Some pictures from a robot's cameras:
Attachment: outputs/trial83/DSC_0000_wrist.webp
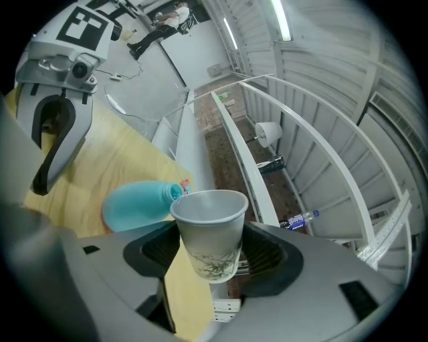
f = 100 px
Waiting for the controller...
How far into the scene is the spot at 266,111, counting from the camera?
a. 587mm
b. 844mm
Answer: b
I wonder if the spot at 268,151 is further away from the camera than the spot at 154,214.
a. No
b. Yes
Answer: b
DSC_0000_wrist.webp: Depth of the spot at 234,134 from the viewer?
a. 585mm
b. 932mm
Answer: a
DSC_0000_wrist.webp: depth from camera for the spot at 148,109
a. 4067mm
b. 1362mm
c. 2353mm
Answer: b
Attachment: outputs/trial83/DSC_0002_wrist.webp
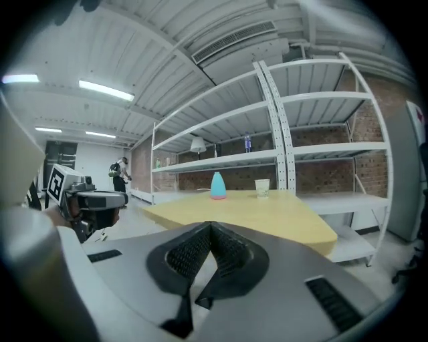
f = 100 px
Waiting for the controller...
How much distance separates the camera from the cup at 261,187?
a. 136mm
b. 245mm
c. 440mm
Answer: c
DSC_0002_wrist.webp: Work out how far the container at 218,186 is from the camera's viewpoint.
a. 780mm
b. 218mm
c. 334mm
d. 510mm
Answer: d
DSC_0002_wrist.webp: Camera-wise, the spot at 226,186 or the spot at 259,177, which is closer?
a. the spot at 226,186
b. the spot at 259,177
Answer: b
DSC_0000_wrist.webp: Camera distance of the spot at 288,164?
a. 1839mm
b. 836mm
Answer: b
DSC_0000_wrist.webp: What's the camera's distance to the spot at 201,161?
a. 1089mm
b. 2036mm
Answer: a
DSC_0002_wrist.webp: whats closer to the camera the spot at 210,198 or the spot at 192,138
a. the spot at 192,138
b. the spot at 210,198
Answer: b
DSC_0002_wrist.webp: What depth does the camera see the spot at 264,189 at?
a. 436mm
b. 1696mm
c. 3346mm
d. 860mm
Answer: a
